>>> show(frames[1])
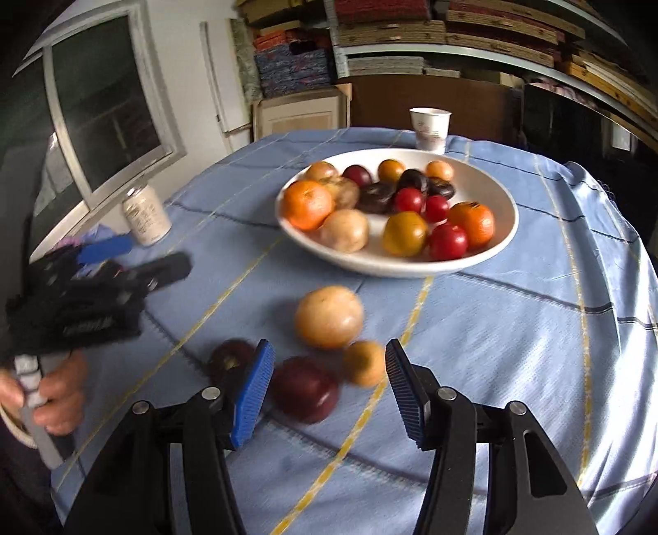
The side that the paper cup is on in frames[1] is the right.
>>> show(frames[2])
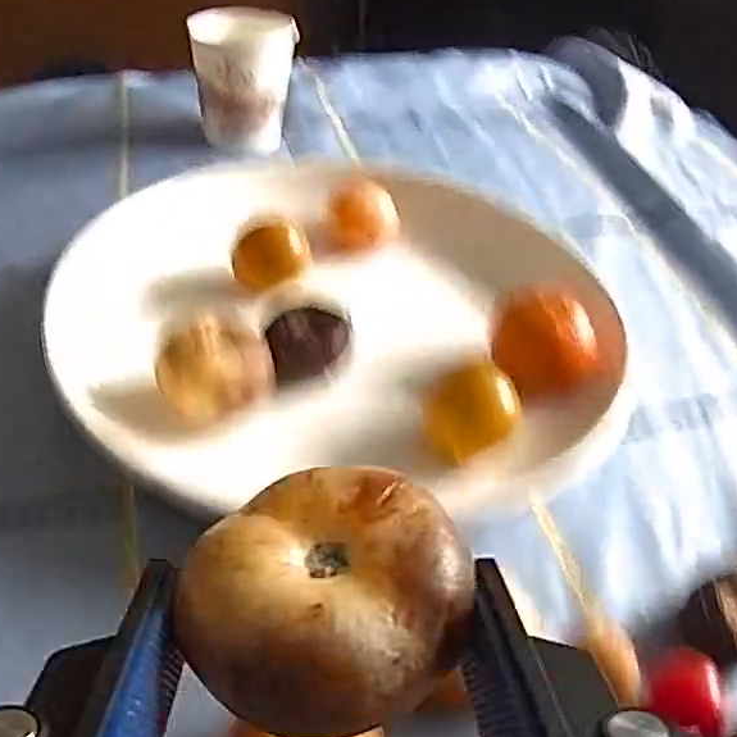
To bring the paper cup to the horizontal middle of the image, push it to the right.
